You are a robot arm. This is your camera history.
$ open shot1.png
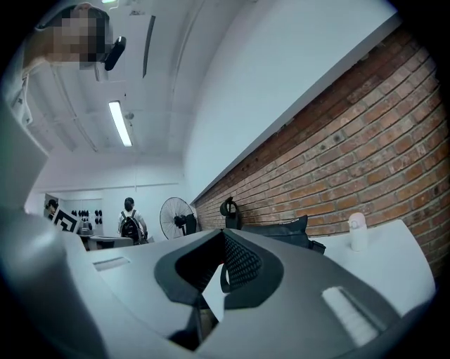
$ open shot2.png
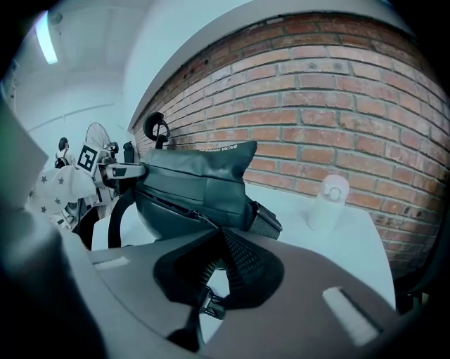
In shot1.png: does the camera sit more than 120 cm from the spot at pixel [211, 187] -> Yes.
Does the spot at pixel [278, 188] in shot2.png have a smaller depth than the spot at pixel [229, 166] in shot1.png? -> Yes.
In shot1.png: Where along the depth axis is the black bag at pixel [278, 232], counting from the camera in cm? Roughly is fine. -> 34 cm.
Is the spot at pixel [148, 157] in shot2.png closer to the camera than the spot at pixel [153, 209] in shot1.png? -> Yes.
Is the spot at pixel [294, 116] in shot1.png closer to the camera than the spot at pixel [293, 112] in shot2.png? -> No.
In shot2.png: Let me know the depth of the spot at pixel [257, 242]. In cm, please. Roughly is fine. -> 8 cm.
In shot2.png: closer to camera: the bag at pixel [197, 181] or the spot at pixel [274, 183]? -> The bag at pixel [197, 181].
